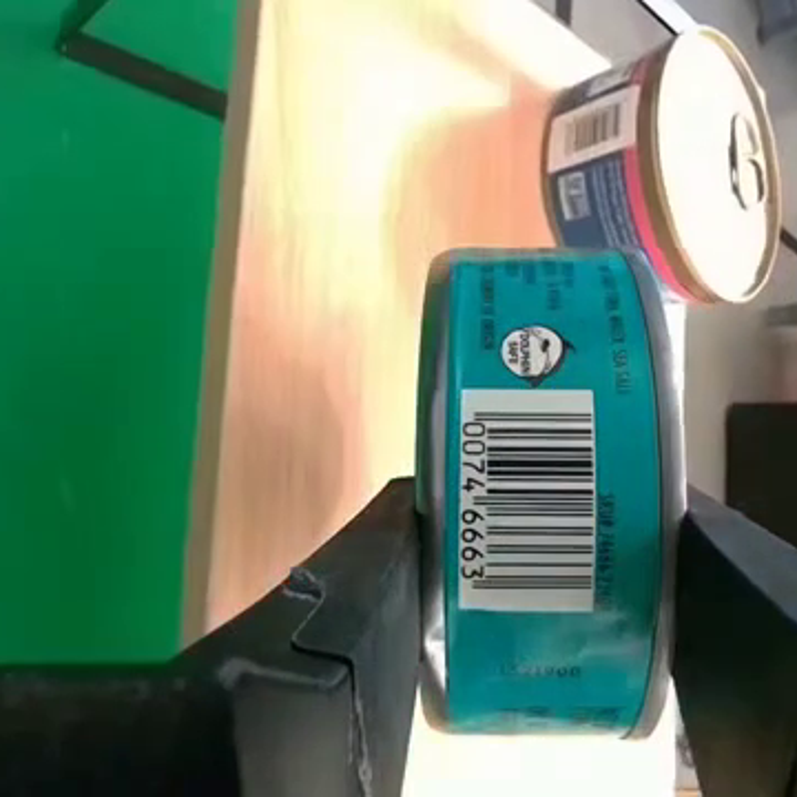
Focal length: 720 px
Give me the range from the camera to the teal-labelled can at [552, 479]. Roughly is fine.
4 in.
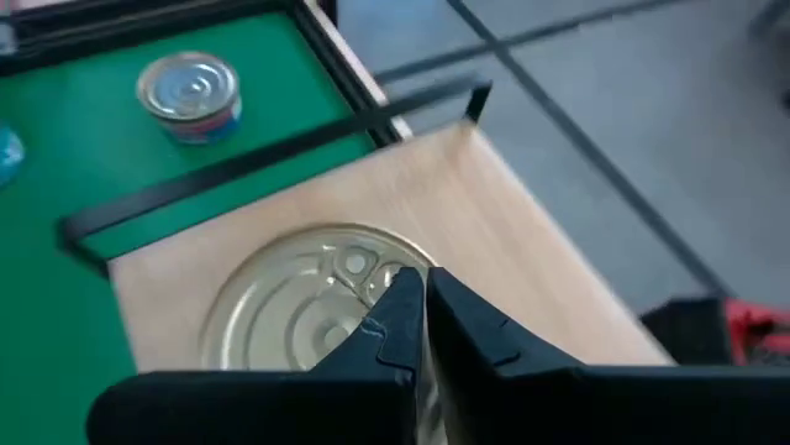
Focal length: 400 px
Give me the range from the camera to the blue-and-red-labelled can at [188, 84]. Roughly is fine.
14 in.
